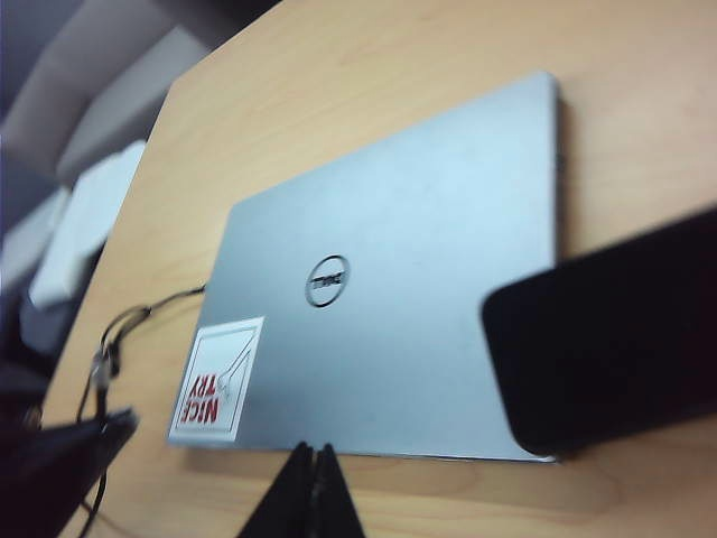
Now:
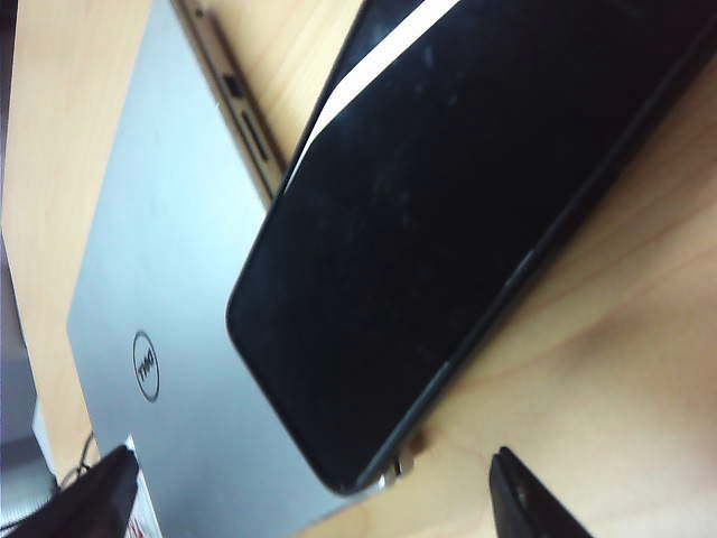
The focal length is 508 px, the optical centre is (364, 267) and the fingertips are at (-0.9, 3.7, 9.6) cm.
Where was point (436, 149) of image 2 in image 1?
out of view
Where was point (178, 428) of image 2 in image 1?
[335, 338]
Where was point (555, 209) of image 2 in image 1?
out of view
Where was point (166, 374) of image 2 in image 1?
[350, 297]
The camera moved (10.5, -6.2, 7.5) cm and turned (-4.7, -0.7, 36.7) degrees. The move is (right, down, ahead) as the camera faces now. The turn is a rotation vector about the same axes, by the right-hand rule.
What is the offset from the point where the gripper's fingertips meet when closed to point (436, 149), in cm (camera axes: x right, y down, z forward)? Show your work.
Match in image 1: out of view, so can't triangulate
Depth: about 13.0 cm
Right of the camera = (x - centre x) * depth / focal length = (436 - 364) * 13.0 / 508 = 1.8 cm
Down from the camera = (y - centre y) * depth / focal length = (149 - 267) * 13.0 / 508 = -3.0 cm
Offset = (right, down, depth) - fingertips = (1.8, -3.0, 13.0) - (-0.9, 3.7, 9.6) = (2.7, -6.7, 3.4) cm
Between the fingers? no
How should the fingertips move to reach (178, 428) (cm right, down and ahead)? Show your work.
Match in image 1: (335, 338)
Lens distortion: small
With the camera's turn undone = (335, 338) rotated by (4.7, 0.7, -36.7) degrees = (376, 300)
Shift in x = 376 - 178 = 198 px
Pixels from centre = 376 - 364 = 12 px
Depth = (focal length * move right - pixels from centre * move ahead) / shift = (508 * 10.5 - 12 * 7.5) / 198 = (5334 - 90) / 198 = 5244 / 198 = 26.5 cm
Right of the camera = (x - centre x) * depth / focal length = (178 - 364) * 26.5 / 508 = -9.7 cm
Down from the camera = (y - centre y) * depth / focal length = (428 - 267) * 26.5 / 508 = 8.4 cm
Offset = (right, down, depth) - fingertips = (-9.7, 8.4, 26.5) - (-0.9, 3.7, 9.6) = (-8.8, 4.7, 16.9) cm
Between the fingers? no
